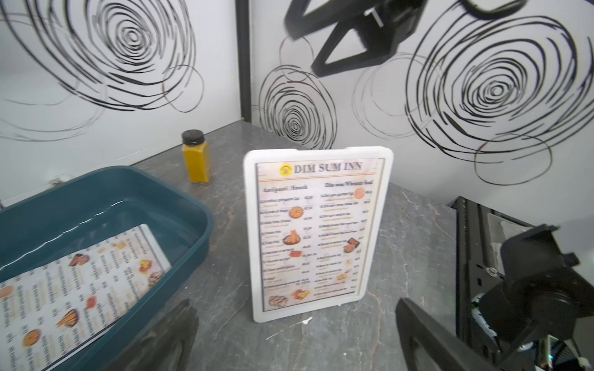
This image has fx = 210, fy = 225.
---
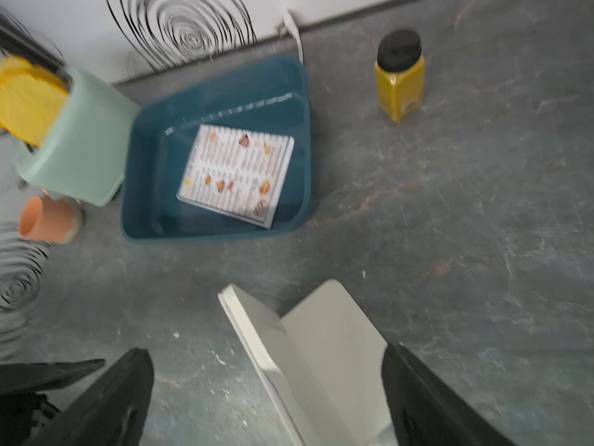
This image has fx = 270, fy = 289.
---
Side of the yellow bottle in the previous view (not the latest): left.
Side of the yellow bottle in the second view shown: right.
